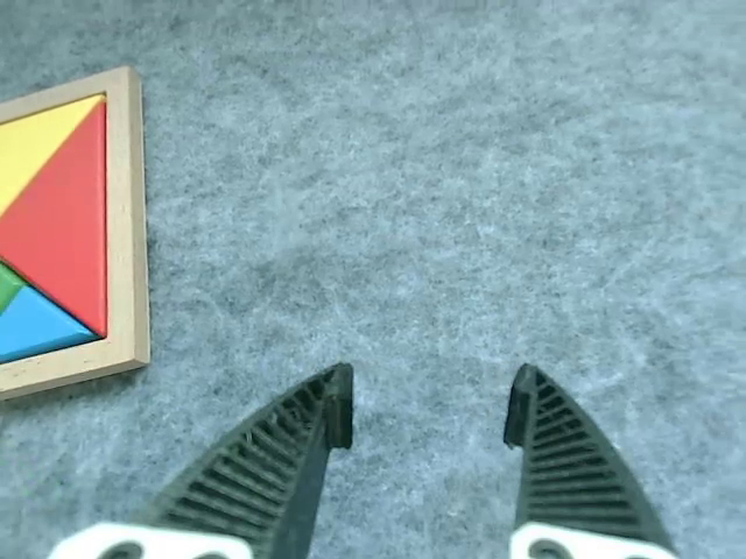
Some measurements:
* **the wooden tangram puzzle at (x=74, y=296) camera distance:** 17.3 cm
